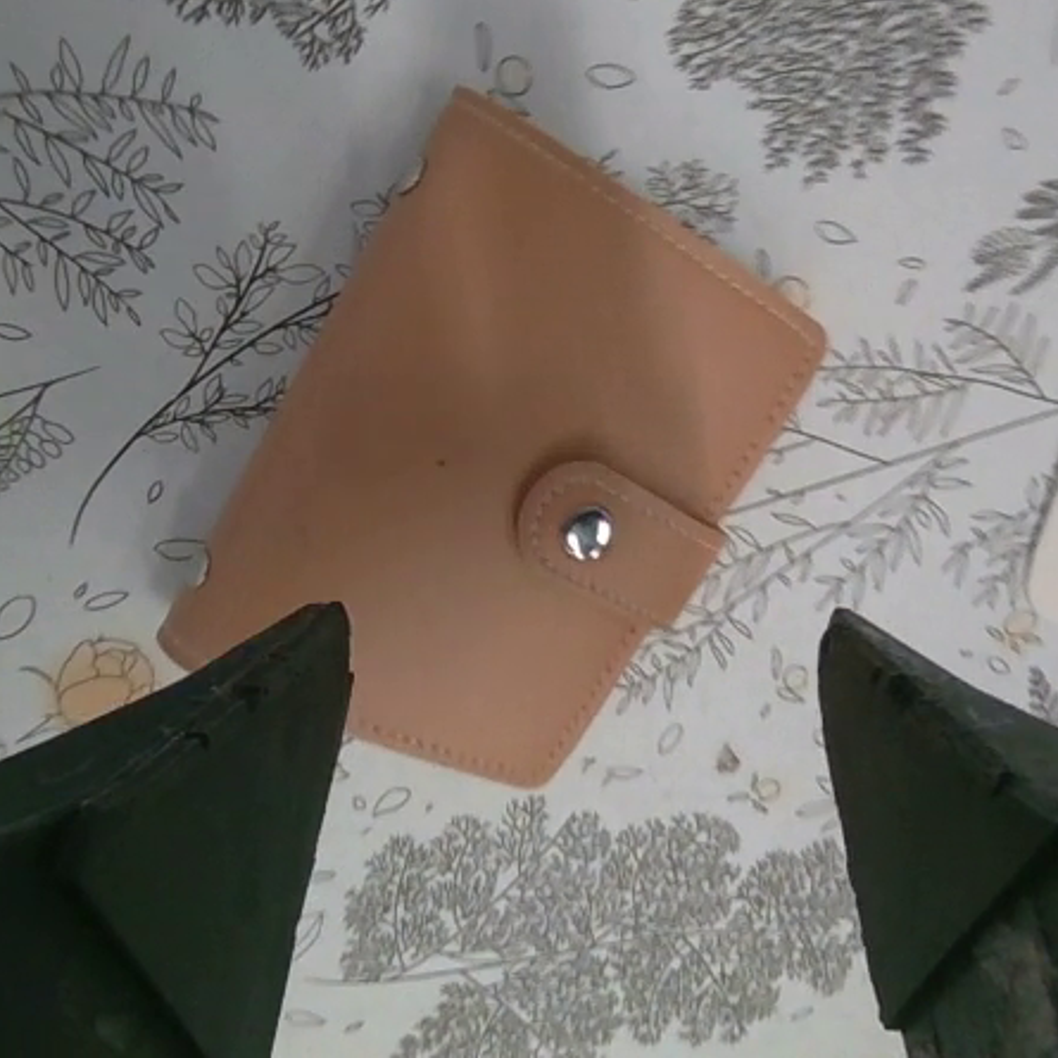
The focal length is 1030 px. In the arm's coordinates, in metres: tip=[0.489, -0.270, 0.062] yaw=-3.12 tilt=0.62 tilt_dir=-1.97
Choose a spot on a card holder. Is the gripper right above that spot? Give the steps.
Card holder: pixel (555, 374)
Going straight down, the gripper lands at: (530, 553)
Gap right in the picture ≈ 0.006 m
Gap up in the picture ≈ 0.031 m
Picture right, in the arm's axes = (cos(yaw), sin(yaw)) = (cos(-3.12), sin(-3.12)) = (-1.000, -0.022)
Picture up, in the arm's axes = (-sin(yaw), cos(yaw)) = (0.022, -1.000)
Move = gap right × picture right + gap up × picture up = 0.006 × (-1.000, -0.022) + 0.031 × (0.022, -1.000) = (-0.005, -0.031) m
Target = tip + move = (0.489, -0.270) + (-0.005, -0.031) = (0.484, -0.301) m
Length of the move = √((-0.005)² + (-0.031)²) = 0.031 m
Lined up (within 0.02 m)? 0.031 ≥ 0.02, so no
